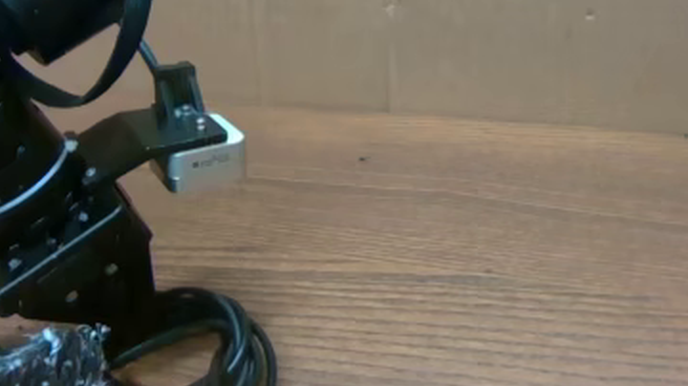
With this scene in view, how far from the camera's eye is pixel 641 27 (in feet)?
1.751

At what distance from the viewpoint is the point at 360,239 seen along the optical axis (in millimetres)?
453

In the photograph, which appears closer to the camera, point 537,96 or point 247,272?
point 247,272

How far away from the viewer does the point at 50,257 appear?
0.280 m

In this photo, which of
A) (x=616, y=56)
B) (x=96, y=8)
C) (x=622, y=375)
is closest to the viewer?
(x=96, y=8)

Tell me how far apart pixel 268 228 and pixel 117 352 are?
153 mm

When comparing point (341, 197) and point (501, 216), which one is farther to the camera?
point (341, 197)

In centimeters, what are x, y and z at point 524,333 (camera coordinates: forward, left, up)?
(35.9, -10.5, -8.1)

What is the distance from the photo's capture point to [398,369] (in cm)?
34.4

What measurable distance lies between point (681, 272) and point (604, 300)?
0.064m

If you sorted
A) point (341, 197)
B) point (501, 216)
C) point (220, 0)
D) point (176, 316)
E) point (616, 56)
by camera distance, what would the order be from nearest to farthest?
point (176, 316), point (501, 216), point (341, 197), point (616, 56), point (220, 0)

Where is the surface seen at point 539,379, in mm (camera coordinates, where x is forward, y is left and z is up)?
(329, -105, -99)

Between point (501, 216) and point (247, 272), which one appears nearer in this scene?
point (247, 272)

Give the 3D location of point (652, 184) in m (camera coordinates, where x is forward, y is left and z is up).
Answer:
(0.490, -0.256, 0.006)

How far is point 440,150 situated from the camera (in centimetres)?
57.0

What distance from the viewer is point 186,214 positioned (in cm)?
49.9

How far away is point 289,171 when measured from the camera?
551 millimetres

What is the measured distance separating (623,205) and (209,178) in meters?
0.323

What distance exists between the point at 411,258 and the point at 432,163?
0.142m

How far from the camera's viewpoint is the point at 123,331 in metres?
0.340

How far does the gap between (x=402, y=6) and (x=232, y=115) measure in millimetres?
213

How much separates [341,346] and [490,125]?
32.7 cm

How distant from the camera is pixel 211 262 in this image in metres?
0.444
